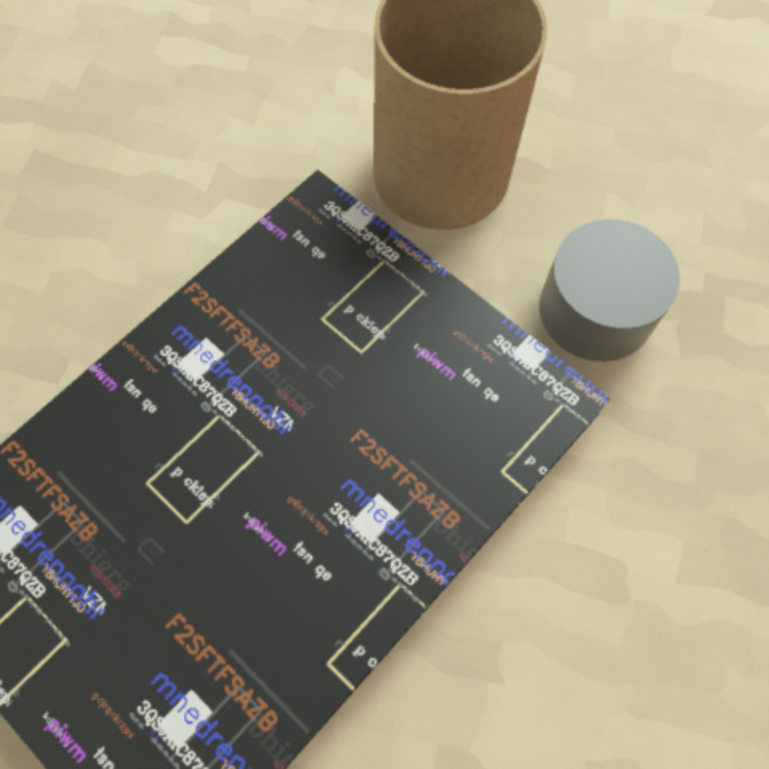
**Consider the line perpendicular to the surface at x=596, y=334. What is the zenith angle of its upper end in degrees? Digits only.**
90

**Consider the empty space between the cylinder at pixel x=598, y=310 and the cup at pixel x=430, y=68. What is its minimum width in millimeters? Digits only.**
39

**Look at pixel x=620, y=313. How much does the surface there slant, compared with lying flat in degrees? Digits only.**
0

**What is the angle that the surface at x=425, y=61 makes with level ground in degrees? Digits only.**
90

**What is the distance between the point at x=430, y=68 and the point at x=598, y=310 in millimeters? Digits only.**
130

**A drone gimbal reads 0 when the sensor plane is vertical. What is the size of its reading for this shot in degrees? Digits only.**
67

